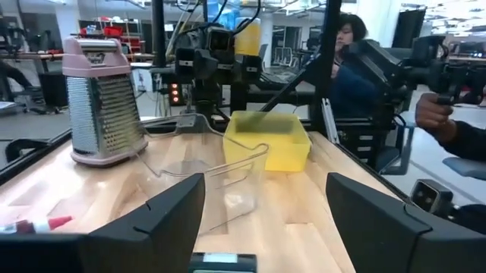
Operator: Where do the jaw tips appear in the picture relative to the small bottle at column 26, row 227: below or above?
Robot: In the picture, the jaw tips are above the small bottle at column 26, row 227.
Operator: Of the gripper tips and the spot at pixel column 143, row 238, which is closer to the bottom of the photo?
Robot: The spot at pixel column 143, row 238 is nearer the bottom of the photo than the gripper tips.
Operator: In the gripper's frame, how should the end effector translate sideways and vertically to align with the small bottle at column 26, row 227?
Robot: Move the gripper 283 millimeters to the left and 152 millimeters down.
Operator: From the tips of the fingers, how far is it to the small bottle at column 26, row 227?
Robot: Looks like 355 millimeters.
